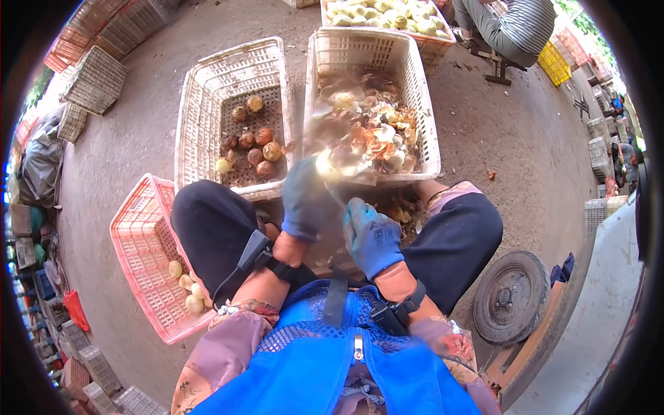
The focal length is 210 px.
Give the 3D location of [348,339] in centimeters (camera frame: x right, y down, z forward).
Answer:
(2.0, 12.9, 18.6)

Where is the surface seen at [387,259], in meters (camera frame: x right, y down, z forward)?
(0.092, 0.074, 0.317)

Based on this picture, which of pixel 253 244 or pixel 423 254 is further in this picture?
pixel 423 254

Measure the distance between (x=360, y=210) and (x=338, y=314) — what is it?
167mm

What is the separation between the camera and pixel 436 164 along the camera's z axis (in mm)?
477

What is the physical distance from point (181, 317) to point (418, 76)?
3.867ft

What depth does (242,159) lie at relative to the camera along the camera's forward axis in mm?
746

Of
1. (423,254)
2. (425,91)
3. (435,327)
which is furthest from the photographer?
(425,91)

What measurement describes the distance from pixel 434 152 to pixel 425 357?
1.499 ft

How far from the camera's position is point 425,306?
0.29m

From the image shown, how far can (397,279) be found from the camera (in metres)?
0.31

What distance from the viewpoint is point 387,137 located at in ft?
1.61

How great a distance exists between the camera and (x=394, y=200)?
726 millimetres

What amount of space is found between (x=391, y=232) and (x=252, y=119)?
0.71m

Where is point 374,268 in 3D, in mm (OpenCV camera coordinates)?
(72, 89, 323)

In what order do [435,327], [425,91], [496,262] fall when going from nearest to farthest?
[435,327] < [425,91] < [496,262]

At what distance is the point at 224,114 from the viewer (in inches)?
29.25

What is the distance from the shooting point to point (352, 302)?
12.96 inches

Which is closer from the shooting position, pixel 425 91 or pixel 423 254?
pixel 423 254

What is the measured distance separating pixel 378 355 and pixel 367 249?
0.17 meters

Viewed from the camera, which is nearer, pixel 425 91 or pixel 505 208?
pixel 425 91

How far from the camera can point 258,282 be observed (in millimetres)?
319

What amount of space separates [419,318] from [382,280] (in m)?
0.09
